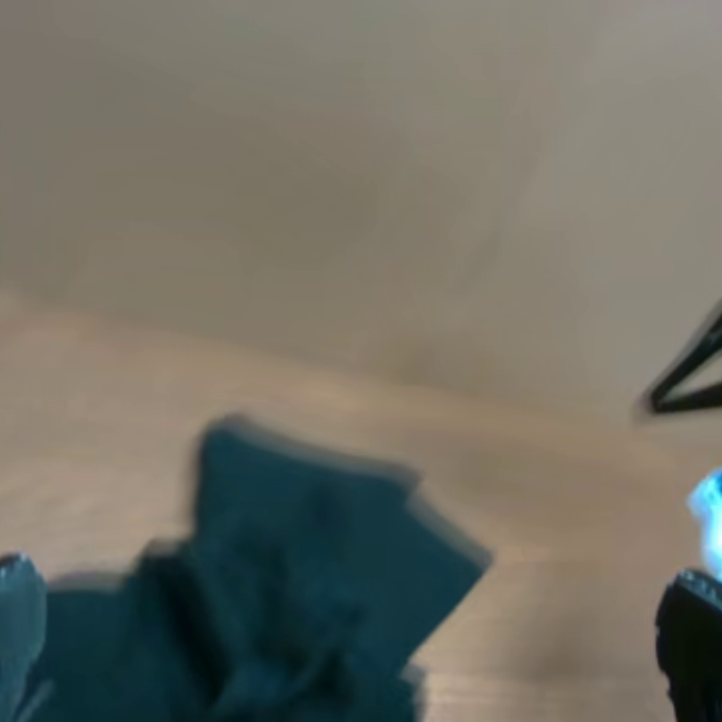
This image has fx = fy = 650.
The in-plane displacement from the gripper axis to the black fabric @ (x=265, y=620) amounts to 4 centimetres left and 19 centimetres down.
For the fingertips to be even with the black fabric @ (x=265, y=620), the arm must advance 16 centimetres.
